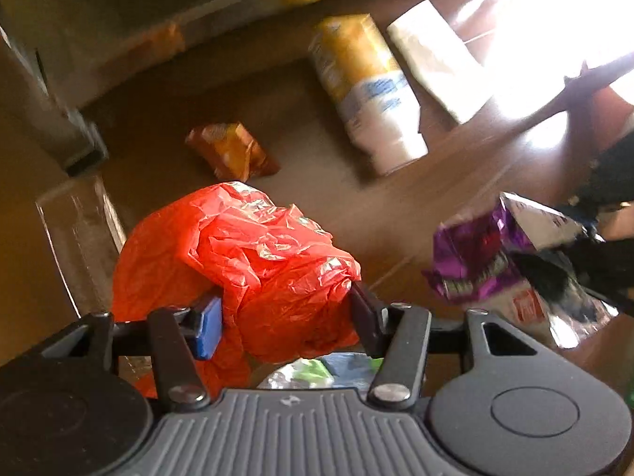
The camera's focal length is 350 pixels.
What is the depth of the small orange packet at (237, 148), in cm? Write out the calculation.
True size ≈ 3.7 cm
Edge pixels: (213, 170), (252, 135)
Size in pixels = sqrt((252 - 213)^2 + (170 - 135)^2) = 52 px
Distance = focal length * true size / size in pixels = 350 * 3.7 / 52 = 24.9 cm
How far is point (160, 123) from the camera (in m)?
0.24
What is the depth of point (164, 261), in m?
0.12
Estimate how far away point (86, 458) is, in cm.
3.8
